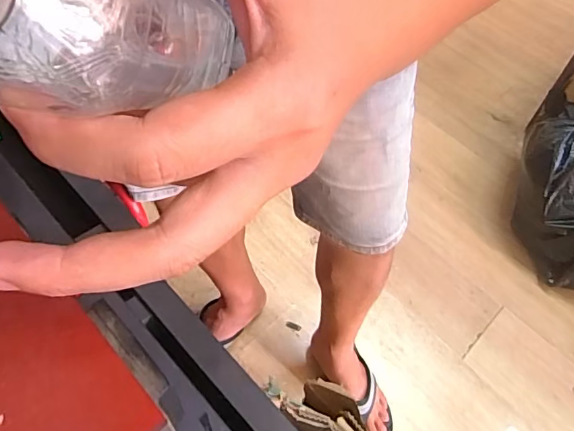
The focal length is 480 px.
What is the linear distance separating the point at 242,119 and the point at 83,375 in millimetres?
103

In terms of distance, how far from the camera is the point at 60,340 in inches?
7.00

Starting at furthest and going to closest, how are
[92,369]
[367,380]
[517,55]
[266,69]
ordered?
[517,55] > [367,380] > [92,369] > [266,69]

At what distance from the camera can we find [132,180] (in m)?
0.142

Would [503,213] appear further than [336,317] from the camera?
Yes

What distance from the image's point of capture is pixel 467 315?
1137 mm

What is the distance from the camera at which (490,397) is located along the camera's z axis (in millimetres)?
1023

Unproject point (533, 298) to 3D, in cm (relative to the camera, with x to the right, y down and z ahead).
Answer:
(62.7, 20.7, 117.5)

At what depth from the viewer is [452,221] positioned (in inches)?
51.16

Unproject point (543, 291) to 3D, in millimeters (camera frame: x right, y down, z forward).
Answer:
(660, 192, 1187)

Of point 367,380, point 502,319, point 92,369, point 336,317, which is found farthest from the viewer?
point 502,319

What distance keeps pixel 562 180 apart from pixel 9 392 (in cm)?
118.6

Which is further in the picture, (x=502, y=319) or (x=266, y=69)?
(x=502, y=319)

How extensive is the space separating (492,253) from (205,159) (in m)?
1.235

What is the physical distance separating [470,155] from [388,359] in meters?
0.713

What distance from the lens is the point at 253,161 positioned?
0.525 ft

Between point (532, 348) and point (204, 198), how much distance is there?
1159 mm

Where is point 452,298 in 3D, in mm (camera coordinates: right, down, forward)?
(411, 203, 1161)

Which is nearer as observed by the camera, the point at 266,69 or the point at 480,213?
the point at 266,69

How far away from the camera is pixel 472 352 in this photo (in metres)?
1.079

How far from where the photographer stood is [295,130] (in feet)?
0.503

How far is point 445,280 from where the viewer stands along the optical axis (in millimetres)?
1192

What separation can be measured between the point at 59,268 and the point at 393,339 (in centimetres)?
103.1
